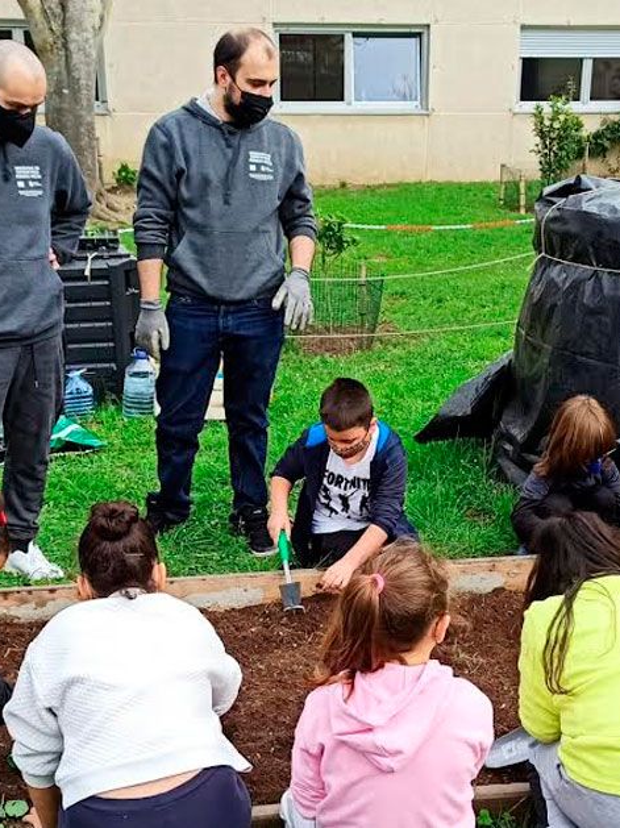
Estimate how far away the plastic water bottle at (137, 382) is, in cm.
534.4
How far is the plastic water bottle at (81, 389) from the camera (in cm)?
528.1
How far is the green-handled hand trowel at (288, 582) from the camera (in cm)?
325.8
